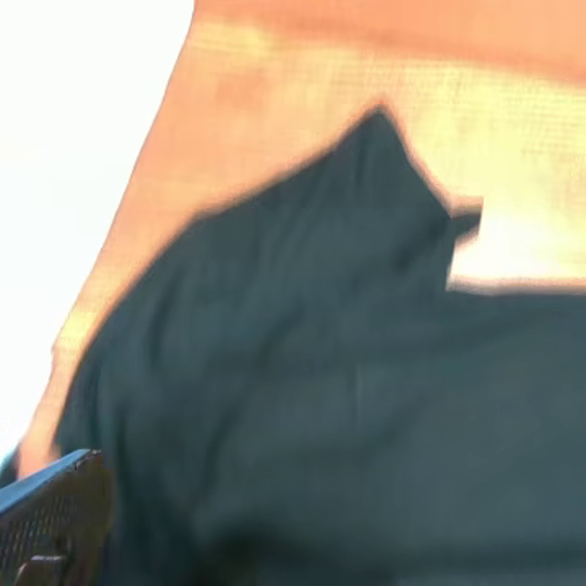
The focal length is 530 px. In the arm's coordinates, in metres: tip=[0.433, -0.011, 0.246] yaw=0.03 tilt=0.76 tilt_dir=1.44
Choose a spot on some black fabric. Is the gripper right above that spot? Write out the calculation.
Black fabric: pixel (365, 428)
Spot straight below the gripper: (300, 461)
Error right in the image ~ 0.042 m
Error up in the image ~ 0.022 m
Image right, in the arm's axes = (cos(yaw), sin(yaw)) = (cos(0.03), sin(0.03)) = (1.000, 0.030)
Image up, in the arm's axes = (-sin(yaw), cos(yaw)) = (-0.030, 1.000)
Move = error right * image right + error up * image up = 0.042 * (1.000, 0.030) + 0.022 * (-0.030, 1.000) = (0.041, 0.023) m
New position = tip + move = (0.433, -0.011) + (0.041, 0.023) = (0.474, 0.012) m
Distance to move = sqrt(0.041**2 + 0.023**2) = 0.047 m
Lined up (within 0.02 m)? 0.047 >= 0.02, so no
